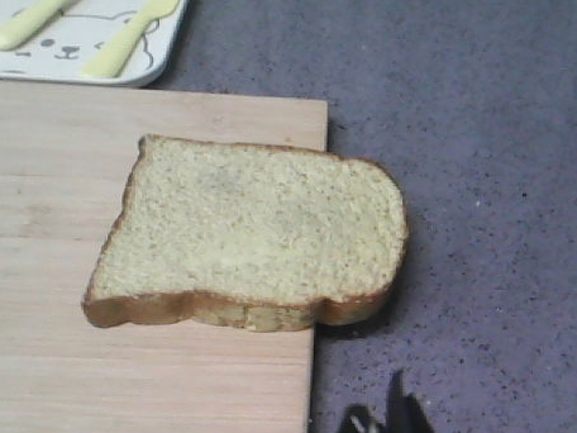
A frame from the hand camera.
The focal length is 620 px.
Please work out how wide the bread at x=237, y=234 is. (in cm) No need to be exact. Answer: 14 cm.
